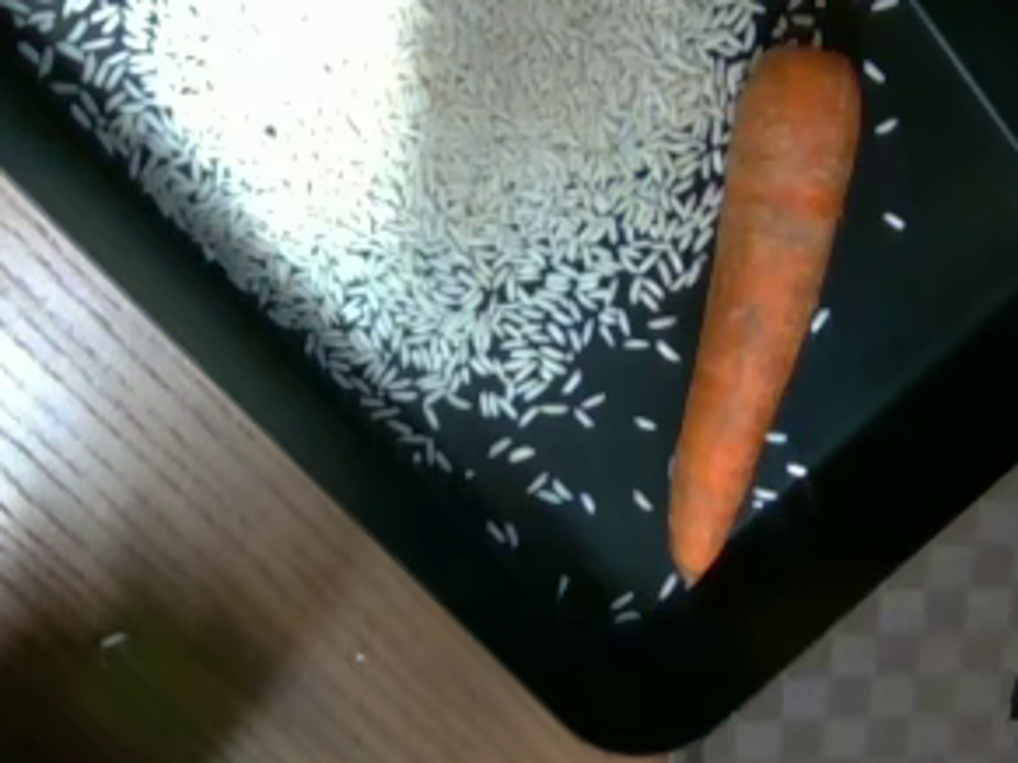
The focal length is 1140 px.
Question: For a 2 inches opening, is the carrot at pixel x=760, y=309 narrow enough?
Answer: yes

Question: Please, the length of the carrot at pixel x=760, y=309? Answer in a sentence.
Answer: My estimate is 4.8 inches.

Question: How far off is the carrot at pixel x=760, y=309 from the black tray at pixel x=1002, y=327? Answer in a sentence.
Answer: That's roughly 3.0 inches.

